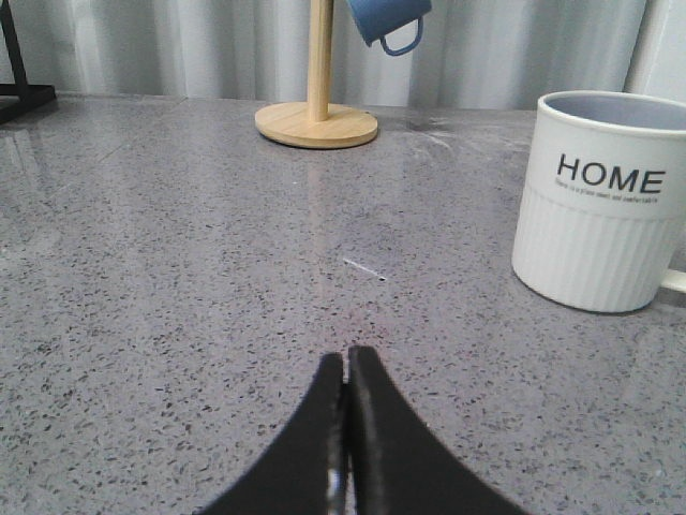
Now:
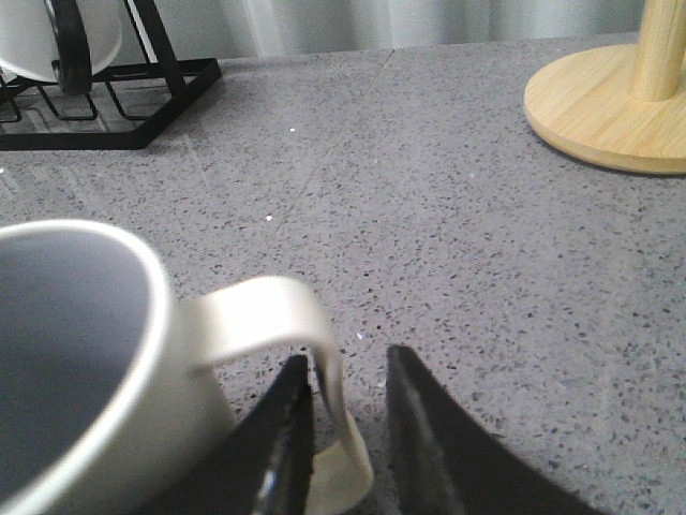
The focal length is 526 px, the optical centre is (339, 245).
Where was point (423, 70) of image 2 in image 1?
[205, 107]
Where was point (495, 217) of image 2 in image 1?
[230, 159]
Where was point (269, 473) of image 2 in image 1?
on the gripper
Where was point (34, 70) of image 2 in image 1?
out of view
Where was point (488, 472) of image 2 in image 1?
on the gripper
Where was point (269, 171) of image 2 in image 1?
[96, 140]
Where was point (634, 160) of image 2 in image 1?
[299, 139]
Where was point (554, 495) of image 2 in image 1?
on the gripper
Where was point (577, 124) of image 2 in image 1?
[277, 126]
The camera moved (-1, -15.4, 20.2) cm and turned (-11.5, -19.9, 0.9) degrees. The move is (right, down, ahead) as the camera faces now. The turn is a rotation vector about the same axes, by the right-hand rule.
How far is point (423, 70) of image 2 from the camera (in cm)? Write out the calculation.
Same point in image 1: (205, 107)
Lens distortion: small
With the camera's turn undone = (205, 107) rotated by (11.5, 19.9, -0.9) degrees = (385, -8)
Parallax in y = -8 − 70 = -78 px
Pixels from centre = -8 − 245 = -253 px
Depth = (focal length × move down − pixels from centre × move ahead) / parallax = (526 × (-15.4) − (-253) × 20.2) / (-78) = (-8100.4 − (-5110.6)) / (-78) = -2989.8 / (-78) = 38.3 cm
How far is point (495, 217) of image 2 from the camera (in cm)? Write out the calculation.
Same point in image 1: (230, 159)
Lens distortion: small
With the camera's turn undone = (230, 159) rotated by (11.5, 19.9, -0.9) degrees = (412, 46)
Parallax in y = 46 − 217 = -171 px
Pixels from centre = 46 − 245 = -199 px
Depth = (focal length × move down − pixels from centre × move ahead) / parallax = (526 × (-15.4) − (-199) × 20.2) / (-171) = (-8100.4 − (-4019.8)) / (-171) = -4080.6 / (-171) = 23.9 cm
